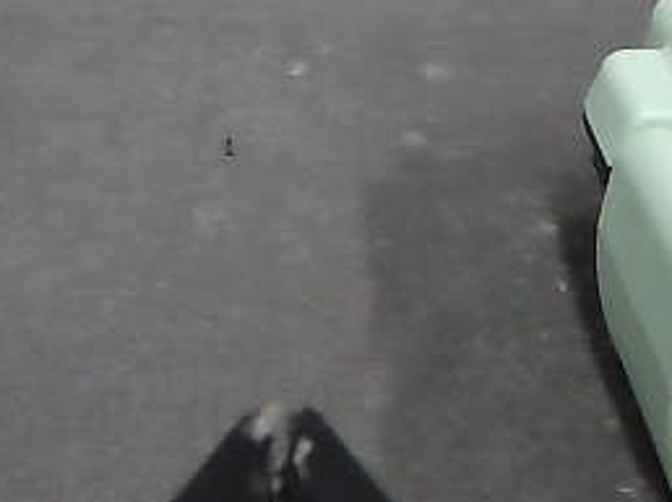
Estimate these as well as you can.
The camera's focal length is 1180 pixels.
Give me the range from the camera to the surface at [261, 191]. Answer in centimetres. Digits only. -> 45
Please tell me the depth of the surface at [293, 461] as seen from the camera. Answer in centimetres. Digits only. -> 18
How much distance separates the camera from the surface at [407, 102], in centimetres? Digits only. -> 52
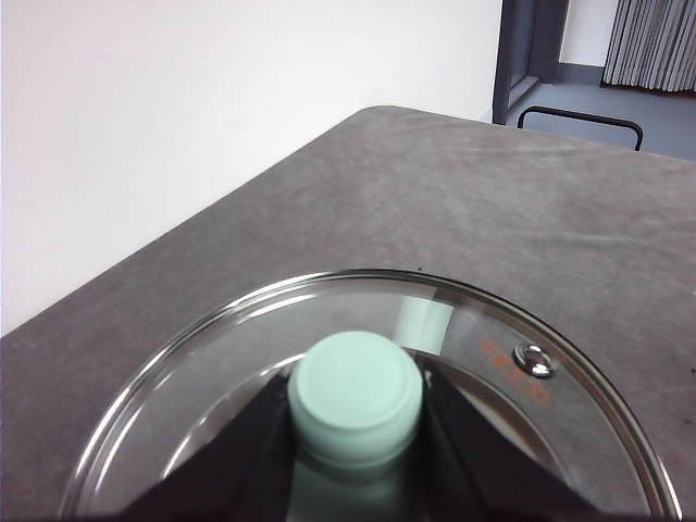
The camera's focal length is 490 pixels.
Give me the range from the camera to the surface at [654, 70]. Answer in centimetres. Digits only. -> 280
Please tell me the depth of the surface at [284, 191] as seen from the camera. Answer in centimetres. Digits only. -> 64
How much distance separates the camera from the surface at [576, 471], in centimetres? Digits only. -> 33
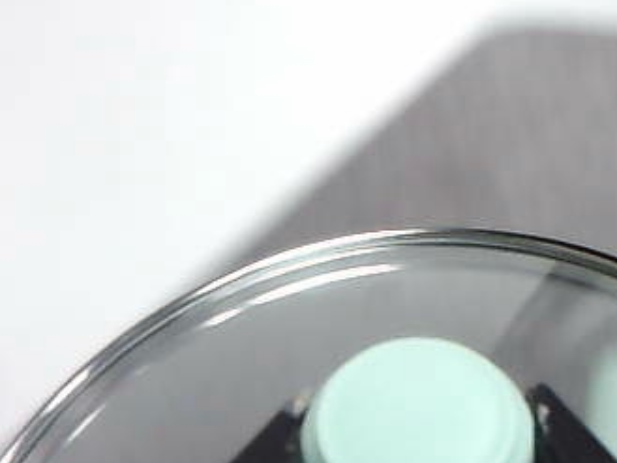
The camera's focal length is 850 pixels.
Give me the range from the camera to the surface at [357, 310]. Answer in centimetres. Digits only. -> 19
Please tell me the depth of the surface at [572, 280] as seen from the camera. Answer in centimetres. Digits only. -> 19
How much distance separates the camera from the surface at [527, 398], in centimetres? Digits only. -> 11
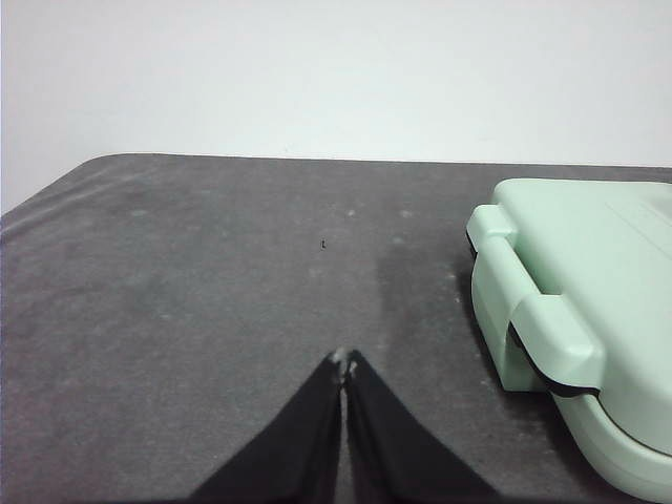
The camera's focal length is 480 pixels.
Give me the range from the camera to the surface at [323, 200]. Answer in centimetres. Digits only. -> 58
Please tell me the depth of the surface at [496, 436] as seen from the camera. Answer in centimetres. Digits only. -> 27
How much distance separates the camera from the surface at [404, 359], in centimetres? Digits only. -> 33
